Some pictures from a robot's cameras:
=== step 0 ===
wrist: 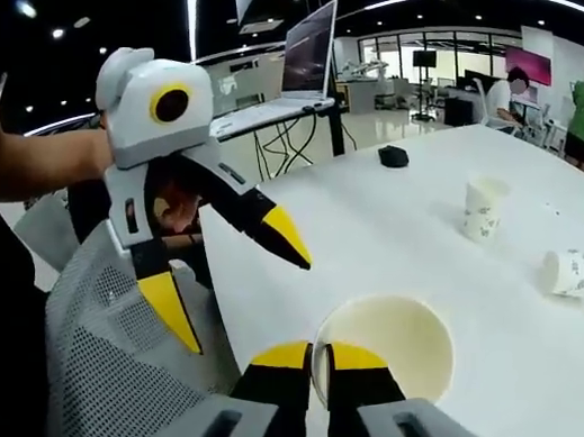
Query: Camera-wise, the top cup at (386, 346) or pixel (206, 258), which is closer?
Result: the top cup at (386, 346)
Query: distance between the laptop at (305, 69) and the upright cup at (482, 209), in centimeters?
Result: 50.5 centimeters
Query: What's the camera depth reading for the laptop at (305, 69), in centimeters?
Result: 50.8 centimeters
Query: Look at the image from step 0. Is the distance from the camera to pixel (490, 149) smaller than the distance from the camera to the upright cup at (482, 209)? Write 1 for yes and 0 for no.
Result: 0
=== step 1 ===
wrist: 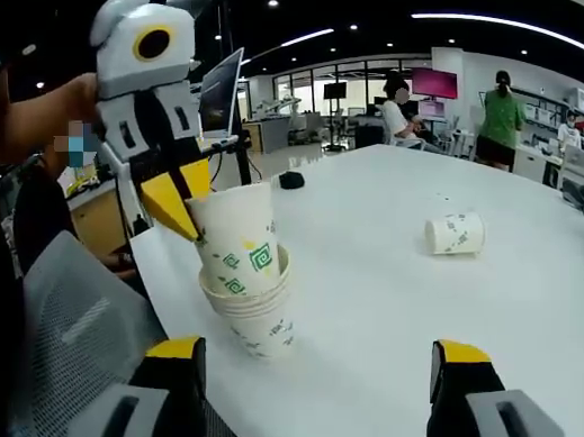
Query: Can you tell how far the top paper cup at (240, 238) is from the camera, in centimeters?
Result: 14.3 centimeters
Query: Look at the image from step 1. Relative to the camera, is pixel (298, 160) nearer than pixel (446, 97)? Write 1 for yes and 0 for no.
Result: 0
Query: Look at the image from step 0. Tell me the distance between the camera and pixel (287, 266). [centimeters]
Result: 30.3 centimeters
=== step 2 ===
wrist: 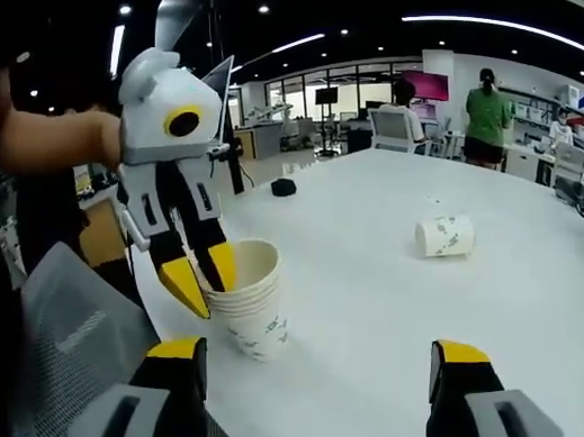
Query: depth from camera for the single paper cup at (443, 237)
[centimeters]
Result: 28.8 centimeters
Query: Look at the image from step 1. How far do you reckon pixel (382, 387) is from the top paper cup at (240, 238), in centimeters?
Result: 17.4 centimeters
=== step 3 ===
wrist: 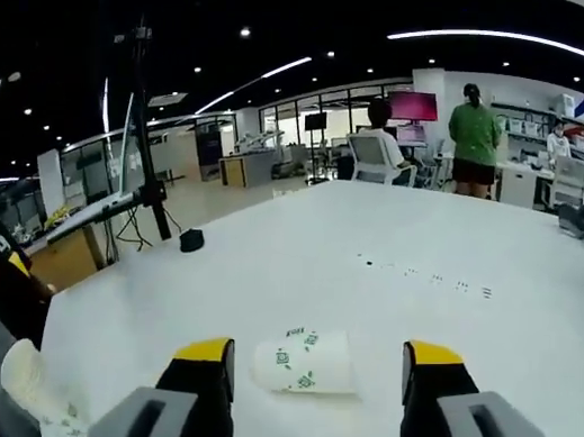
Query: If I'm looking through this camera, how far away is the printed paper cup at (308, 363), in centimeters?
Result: 15.6 centimeters
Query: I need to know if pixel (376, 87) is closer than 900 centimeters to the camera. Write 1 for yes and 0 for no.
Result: 1
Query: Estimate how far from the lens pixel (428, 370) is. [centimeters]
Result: 6.7 centimeters
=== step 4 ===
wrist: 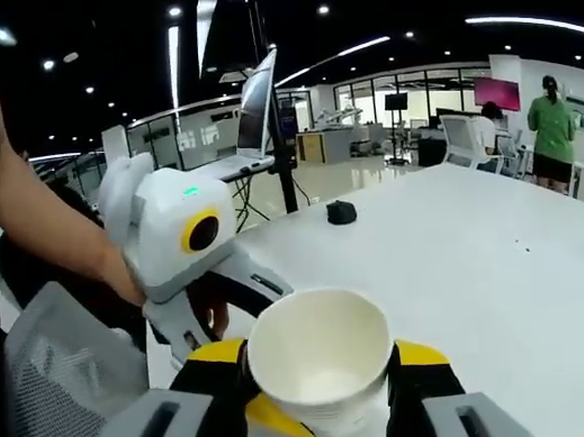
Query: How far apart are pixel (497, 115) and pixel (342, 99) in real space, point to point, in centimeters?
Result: 424.3 centimeters
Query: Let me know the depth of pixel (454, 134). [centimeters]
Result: 161.4 centimeters
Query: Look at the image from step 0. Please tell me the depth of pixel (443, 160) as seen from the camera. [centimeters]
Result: 49.5 centimeters
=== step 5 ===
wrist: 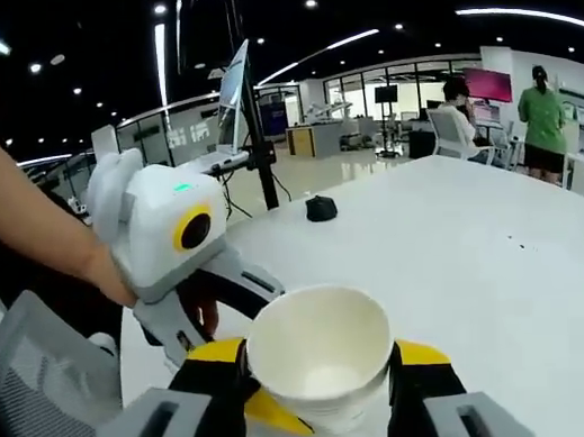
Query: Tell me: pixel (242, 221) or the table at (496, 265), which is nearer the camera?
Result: the table at (496, 265)
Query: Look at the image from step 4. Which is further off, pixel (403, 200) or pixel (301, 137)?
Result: pixel (301, 137)
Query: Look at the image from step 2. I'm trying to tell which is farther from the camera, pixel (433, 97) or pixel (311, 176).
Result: pixel (433, 97)
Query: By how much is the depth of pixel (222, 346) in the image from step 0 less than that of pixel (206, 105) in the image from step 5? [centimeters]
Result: 511.1 centimeters
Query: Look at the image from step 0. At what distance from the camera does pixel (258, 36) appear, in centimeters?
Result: 452.0 centimeters
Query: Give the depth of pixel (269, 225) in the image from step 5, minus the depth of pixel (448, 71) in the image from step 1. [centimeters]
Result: -274.8 centimeters
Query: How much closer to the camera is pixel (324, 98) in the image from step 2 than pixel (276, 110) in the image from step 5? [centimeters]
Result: 140.8 centimeters
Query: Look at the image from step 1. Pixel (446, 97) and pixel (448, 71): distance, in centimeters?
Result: 217.4 centimeters
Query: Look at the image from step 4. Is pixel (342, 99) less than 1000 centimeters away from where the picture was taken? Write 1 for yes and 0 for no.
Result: 1
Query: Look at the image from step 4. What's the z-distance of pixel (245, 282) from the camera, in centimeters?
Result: 17.2 centimeters
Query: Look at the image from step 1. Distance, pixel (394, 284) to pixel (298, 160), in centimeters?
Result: 407.9 centimeters
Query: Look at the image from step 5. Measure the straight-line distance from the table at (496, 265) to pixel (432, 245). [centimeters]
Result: 11.4 centimeters
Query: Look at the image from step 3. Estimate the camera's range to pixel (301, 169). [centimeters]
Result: 533.0 centimeters
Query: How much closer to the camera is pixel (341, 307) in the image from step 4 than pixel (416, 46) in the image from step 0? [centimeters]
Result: 369.8 centimeters
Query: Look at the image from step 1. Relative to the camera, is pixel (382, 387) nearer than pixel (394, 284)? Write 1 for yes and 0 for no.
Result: 1
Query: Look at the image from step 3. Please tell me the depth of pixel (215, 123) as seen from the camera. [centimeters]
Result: 544.8 centimeters
